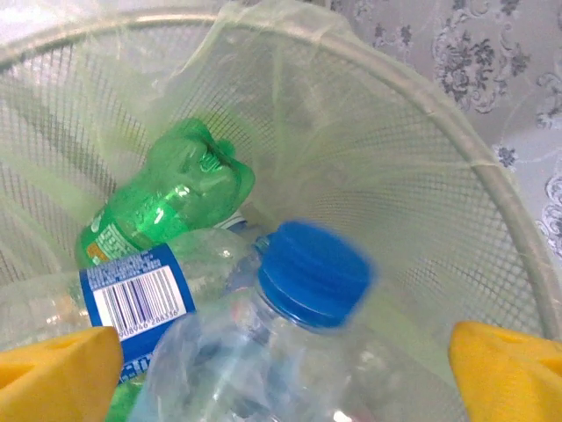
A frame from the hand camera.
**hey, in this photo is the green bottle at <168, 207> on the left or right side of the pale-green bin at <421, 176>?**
left

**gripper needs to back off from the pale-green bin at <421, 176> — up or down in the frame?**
down

